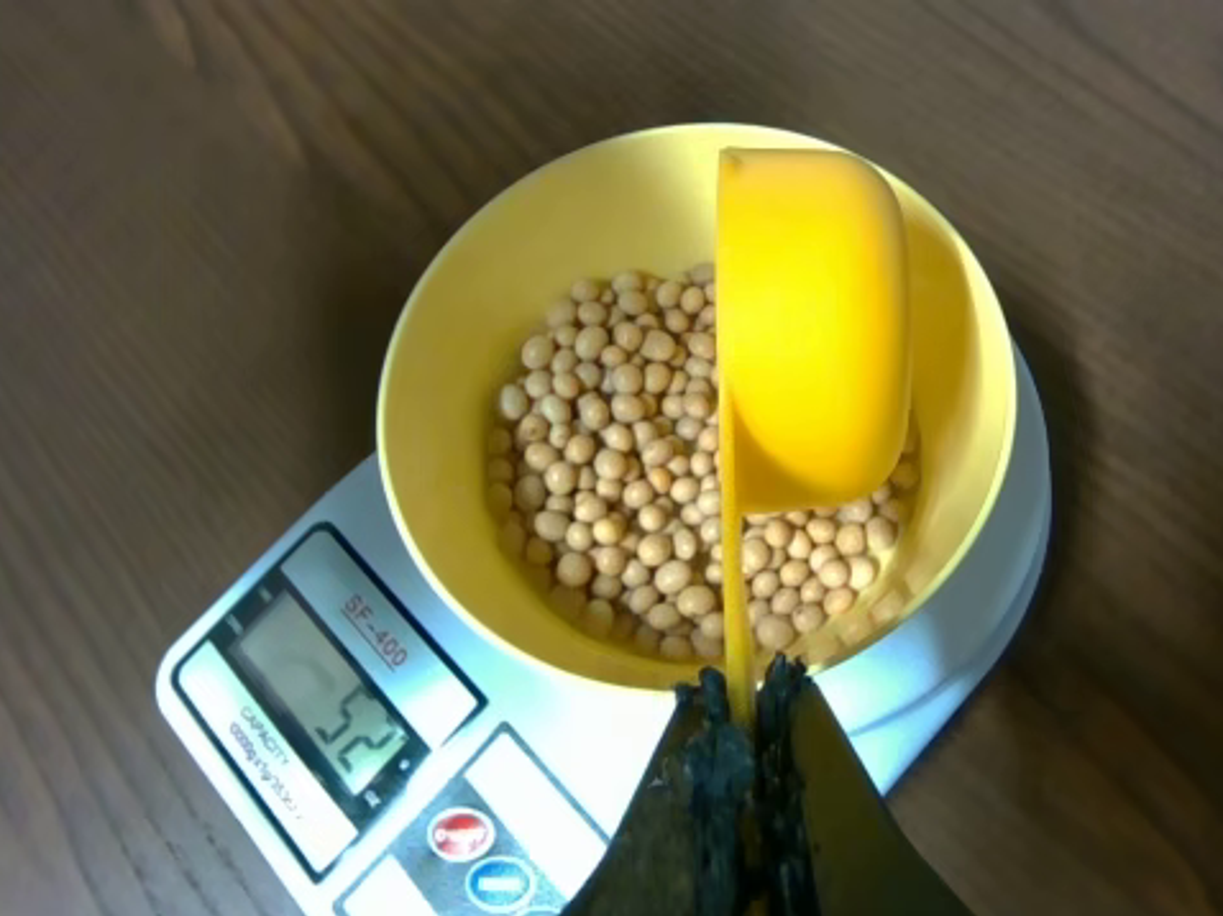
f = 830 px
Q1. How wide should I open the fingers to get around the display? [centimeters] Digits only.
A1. 1.8

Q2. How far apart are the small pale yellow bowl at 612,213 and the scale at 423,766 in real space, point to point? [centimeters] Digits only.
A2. 13.4

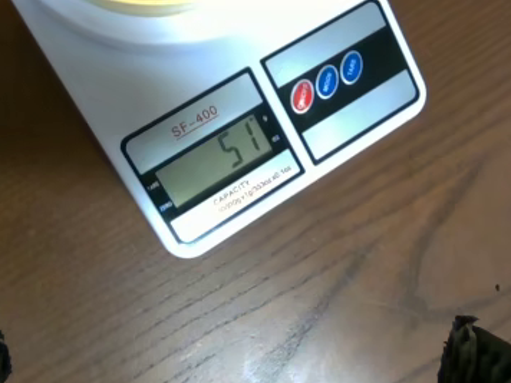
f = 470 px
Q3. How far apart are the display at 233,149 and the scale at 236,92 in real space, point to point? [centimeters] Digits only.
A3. 2.6

